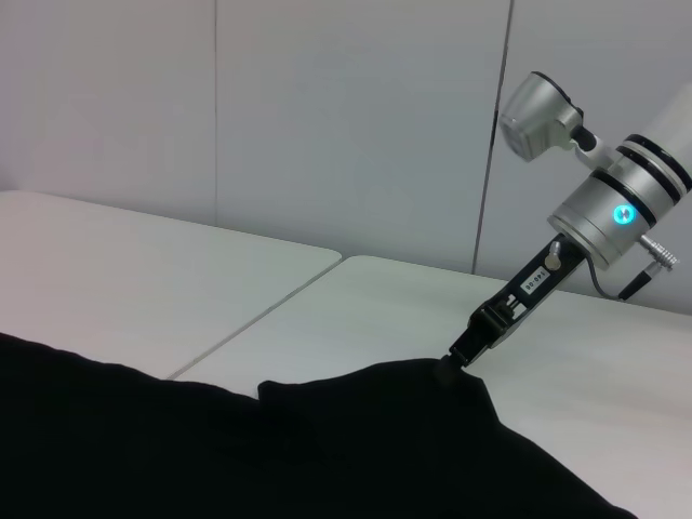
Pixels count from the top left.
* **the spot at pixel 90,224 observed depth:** 91 centimeters
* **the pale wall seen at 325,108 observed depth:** 86 centimeters
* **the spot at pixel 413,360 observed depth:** 57 centimeters
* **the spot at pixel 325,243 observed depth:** 91 centimeters
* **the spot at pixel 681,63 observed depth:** 72 centimeters
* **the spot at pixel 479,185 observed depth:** 82 centimeters
